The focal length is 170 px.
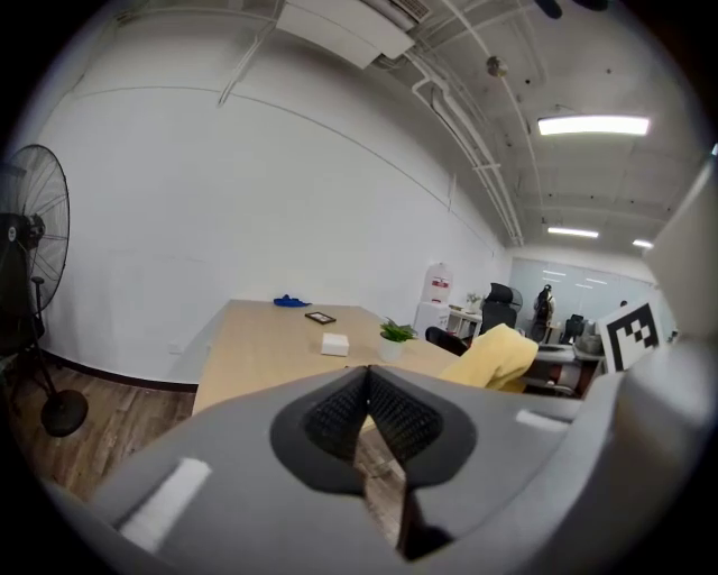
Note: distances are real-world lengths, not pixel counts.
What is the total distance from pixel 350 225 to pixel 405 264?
0.739 metres

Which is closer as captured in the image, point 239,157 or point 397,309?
point 239,157

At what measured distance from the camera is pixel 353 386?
9.2 centimetres

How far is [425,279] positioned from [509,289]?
36.06 inches

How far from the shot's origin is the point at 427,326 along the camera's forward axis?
1.833 meters

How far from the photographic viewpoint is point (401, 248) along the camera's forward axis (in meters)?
1.642

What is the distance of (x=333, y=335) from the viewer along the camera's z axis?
625 millimetres

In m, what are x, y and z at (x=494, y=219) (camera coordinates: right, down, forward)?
(3.010, -1.509, 3.053)

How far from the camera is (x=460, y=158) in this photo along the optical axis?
2031 mm

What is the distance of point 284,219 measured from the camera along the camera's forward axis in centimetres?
102.0

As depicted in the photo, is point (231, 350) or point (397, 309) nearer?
point (231, 350)

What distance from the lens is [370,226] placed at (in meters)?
1.401

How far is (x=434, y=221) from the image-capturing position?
6.151 feet

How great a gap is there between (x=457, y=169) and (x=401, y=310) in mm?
2265

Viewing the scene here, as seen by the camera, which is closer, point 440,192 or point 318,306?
point 318,306

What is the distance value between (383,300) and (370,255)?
1.535ft

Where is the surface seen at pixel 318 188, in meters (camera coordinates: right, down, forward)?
(-0.303, -0.709, 1.092)

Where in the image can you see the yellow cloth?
(494, 357)
